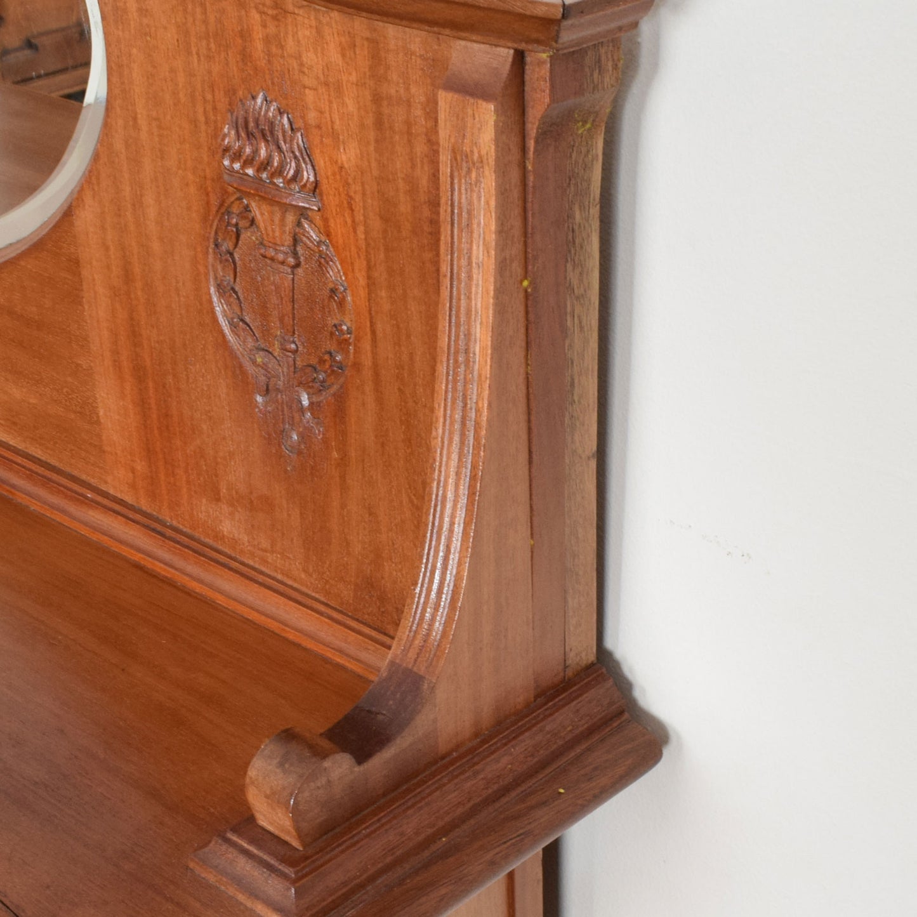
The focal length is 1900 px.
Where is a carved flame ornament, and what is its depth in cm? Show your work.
Location: (279, 270)
Edge pixels: (254, 97), (298, 452)
Size in the image = sqrt((298 - 254)**2 + (452 - 97)**2) = 358 px
Actual size ~ 17.7 cm
Distance from the camera = focal length * actual size / size in the image = 1900 * 17.7 / 358 = 93.9 cm
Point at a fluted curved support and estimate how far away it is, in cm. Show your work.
Location: (433, 612)
Edge pixels: (306, 843), (510, 56)
Size in the image = sqrt((510 - 306)**2 + (843 - 56)**2) = 813 px
Actual size ~ 35.6 cm
Distance from the camera = focal length * actual size / size in the image = 1900 * 35.6 / 813 = 83.2 cm
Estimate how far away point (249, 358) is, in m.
0.981
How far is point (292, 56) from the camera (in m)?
0.885
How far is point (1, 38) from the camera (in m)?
1.076
